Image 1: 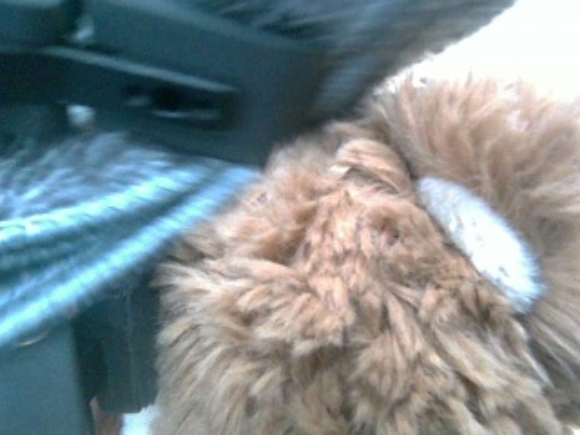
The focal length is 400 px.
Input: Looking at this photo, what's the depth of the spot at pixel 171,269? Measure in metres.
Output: Roughly 0.068 metres.
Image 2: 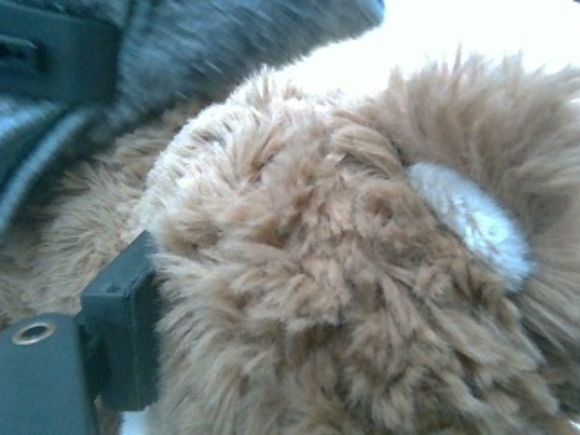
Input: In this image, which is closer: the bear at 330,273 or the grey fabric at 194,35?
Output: The bear.
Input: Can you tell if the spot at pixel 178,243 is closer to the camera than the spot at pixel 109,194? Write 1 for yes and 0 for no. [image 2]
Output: 1
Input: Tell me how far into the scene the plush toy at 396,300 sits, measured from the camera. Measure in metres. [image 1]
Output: Roughly 0.060 metres.
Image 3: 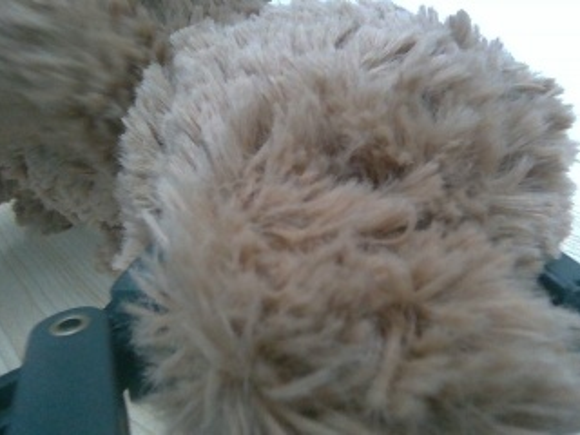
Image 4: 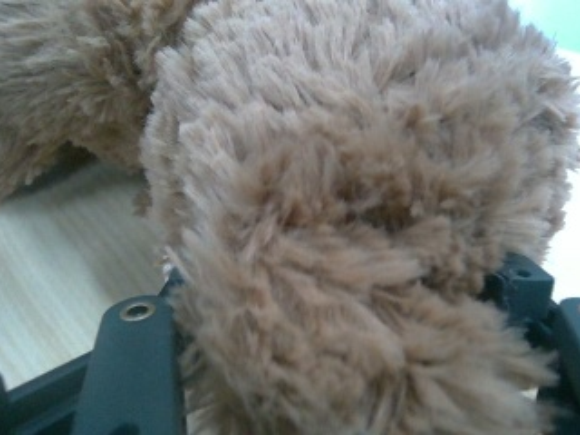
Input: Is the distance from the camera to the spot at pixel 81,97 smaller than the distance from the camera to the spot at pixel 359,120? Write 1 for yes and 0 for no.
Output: 0
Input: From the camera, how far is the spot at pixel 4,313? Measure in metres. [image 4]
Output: Roughly 0.161 metres.
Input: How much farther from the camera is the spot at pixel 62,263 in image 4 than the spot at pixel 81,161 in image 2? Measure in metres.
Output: 0.051 metres.
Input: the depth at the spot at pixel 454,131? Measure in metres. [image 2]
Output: Roughly 0.063 metres.
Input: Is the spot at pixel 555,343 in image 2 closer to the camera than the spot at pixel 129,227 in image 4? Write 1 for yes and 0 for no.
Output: 1
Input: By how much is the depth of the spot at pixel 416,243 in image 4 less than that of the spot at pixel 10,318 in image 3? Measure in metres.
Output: 0.127 metres.
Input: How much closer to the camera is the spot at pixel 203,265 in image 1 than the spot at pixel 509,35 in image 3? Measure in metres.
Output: 0.228 metres.
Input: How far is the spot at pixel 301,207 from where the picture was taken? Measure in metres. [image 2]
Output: Roughly 0.063 metres.
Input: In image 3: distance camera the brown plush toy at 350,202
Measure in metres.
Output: Roughly 0.067 metres.
